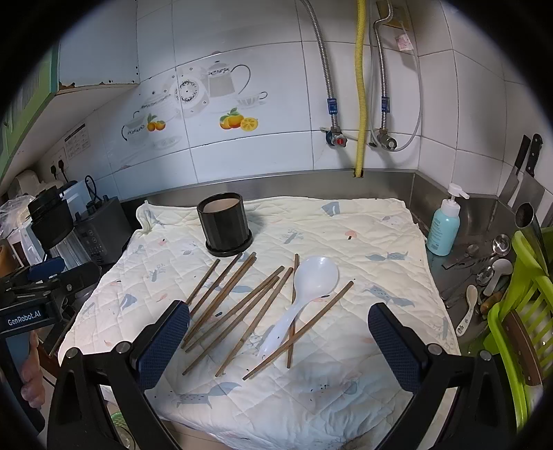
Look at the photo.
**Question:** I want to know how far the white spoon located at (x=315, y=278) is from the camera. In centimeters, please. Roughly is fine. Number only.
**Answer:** 37

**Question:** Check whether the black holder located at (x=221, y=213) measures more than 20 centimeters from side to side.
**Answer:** no

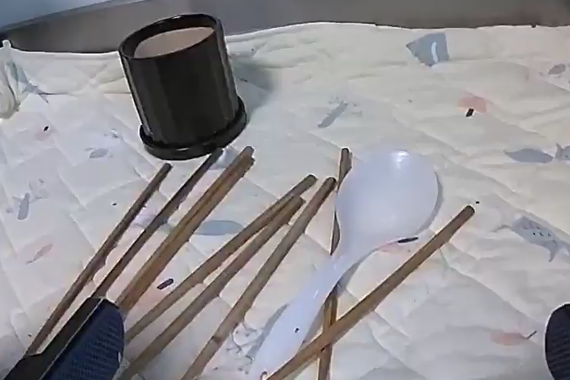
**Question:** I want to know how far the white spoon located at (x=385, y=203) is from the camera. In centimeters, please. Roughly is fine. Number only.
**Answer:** 38

